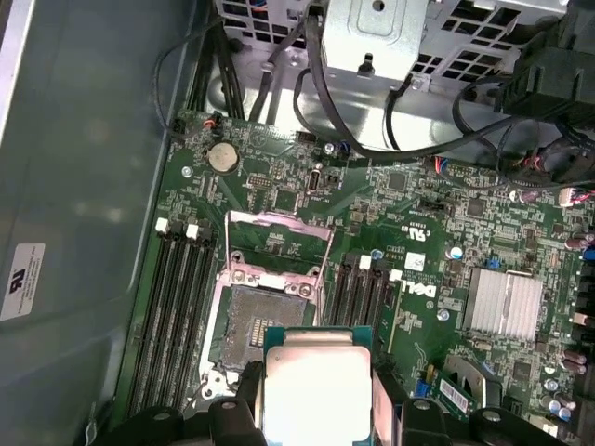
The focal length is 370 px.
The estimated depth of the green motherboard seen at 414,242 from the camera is 25.8 centimeters.
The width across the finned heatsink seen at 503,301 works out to 4.6 centimeters.
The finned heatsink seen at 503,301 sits 24.5 centimeters from the camera.
